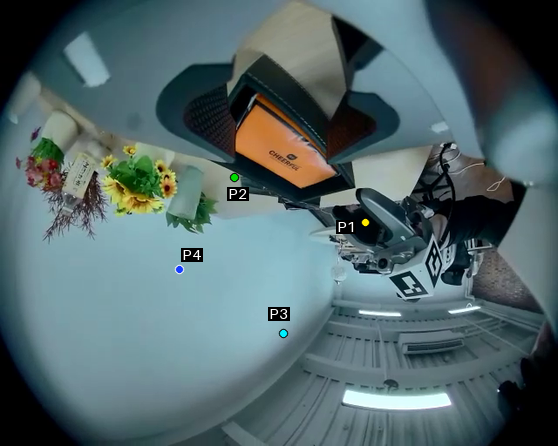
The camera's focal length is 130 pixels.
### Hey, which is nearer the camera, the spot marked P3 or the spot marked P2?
the spot marked P2

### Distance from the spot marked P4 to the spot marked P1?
958mm

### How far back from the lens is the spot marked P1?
216mm

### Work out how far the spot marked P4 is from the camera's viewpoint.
684mm

